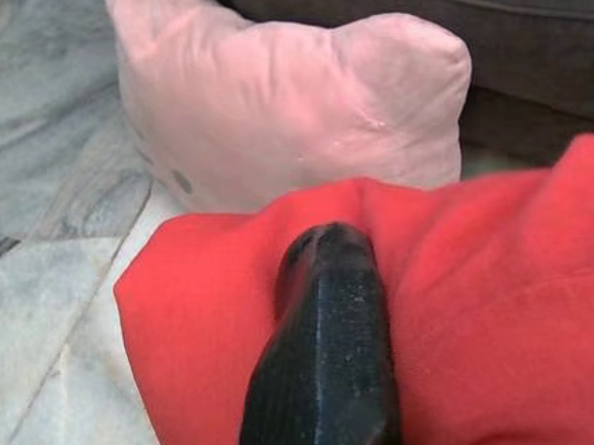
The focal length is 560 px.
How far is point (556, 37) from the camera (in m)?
0.473
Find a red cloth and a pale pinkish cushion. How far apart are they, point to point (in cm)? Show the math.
Red cloth: at (580, 305), depth ≈ 5.7 cm
Pale pinkish cushion: at (263, 110), depth ≈ 53.6 cm
Gap in the image plane ≈ 14.3 cm
Depth gap = 53.6 - 5.7 = 47.9 cm
Distance = √(gap in the image plane² + depth gap²) = √(14.3² + 47.9²) = 50.0 cm
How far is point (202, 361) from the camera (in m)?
0.100
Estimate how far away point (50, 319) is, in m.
0.736
